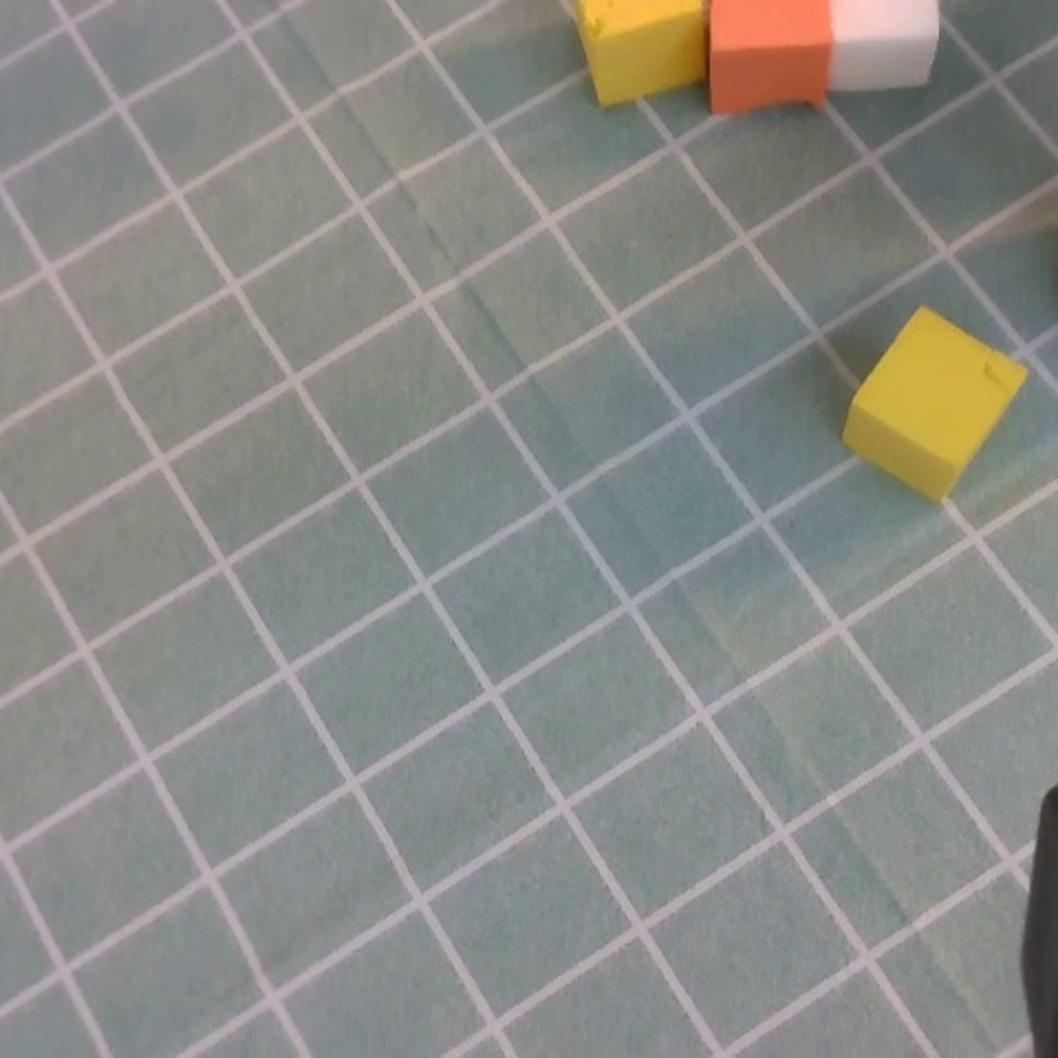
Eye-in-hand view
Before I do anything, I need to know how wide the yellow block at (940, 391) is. About 3.5 cm.
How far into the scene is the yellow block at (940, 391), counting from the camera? About 37.0 cm.
